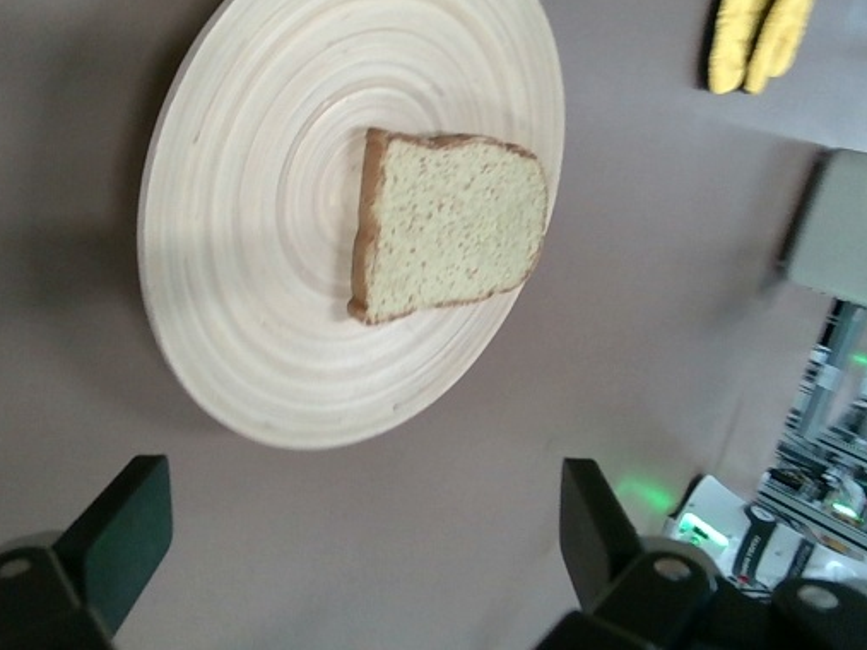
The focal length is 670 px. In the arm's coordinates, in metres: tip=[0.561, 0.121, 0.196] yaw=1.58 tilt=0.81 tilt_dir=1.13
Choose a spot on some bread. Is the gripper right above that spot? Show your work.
Bread: pixel (454, 206)
Going straight down, the gripper lands at: (78, 261)
Gap right in the image ≈ 0.213 m
Gap up in the image ≈ -0.021 m (measured in the arm's xy plane; from this camera angle, the point appears above the landing spot)
Image right, in the arm's axes = (cos(yaw), sin(yaw)) = (cos(1.58), sin(1.58)) = (-0.009, 1.000)
Image up, in the arm's axes = (-sin(yaw), cos(yaw)) = (-1.000, -0.009)
Move = gap right · image right + gap up · image up = 0.213 · (-0.009, 1.000) + (-0.021) · (-1.000, -0.009) = (0.019, 0.213) m
Goal = tip + move = (0.561, 0.121) + (0.019, 0.213) = (0.580, 0.334) m
Distance to move = √(0.019² + 0.213²) = 0.214 m
Lined up (within 0.02 m)? 0.214 ≥ 0.02, so no
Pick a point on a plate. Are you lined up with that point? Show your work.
Plate: pixel (392, 21)
Going straight down, the gripper lands at: (78, 261)
Gap right in the image ≈ 0.174 m
Gap up in the image ≈ 0.091 m
Image right, in the arm's axes = (cos(yaw), sin(yaw)) = (cos(1.58), sin(1.58)) = (-0.009, 1.000)
Image up, in the arm's axes = (-sin(yaw), cos(yaw)) = (-1.000, -0.009)
Move = gap right · image right + gap up · image up = 0.174 · (-0.009, 1.000) + 0.091 · (-1.000, -0.009) = (-0.093, 0.173) m
Goal = tip + move = (0.561, 0.121) + (-0.093, 0.173) = (0.468, 0.294) m
Distance to move = √((-0.093)² + 0.173²) = 0.196 m
Lined up (within 0.02 m)? 0.196 ≥ 0.02, so no
